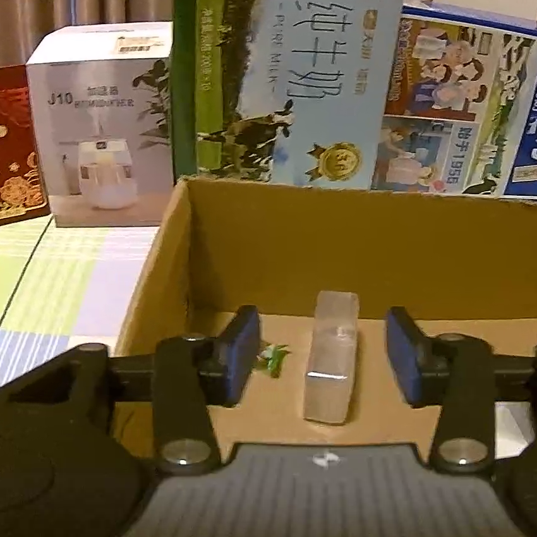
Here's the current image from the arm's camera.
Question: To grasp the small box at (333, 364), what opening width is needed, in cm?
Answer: 3.1 cm

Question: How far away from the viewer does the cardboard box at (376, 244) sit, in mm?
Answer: 350 mm

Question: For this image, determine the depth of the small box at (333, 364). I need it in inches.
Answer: 11.5 in

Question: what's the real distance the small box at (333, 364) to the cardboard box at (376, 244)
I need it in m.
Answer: 0.098 m

